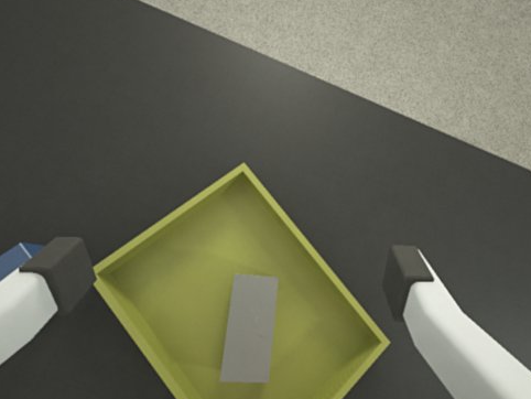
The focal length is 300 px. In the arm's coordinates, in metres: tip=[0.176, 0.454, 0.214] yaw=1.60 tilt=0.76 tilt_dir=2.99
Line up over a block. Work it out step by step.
Block: pixel (249, 330)
Going straight down, the gripper lands at: (237, 267)
Offset right in the picture ≈ 0.013 m
Offset up in the picture ≈ -0.047 m
Picture right, in the arm's axes = (cos(yaw), sin(yaw)) = (cos(1.60), sin(1.60)) = (-0.029, 1.000)
Picture up, in the arm's axes = (-sin(yaw), cos(yaw)) = (-1.000, -0.029)
Move = offset right × picture right + offset up × picture up = 0.013 × (-0.029, 1.000) + (-0.047) × (-1.000, -0.029) = (0.047, 0.014) m
Target = tip + move = (0.176, 0.454) + (0.047, 0.014) = (0.223, 0.468) m
Length of the move = √(0.047² + 0.014²) = 0.049 m
Lined up before moving (within 0.02 m)? 0.049 ≥ 0.02, so no
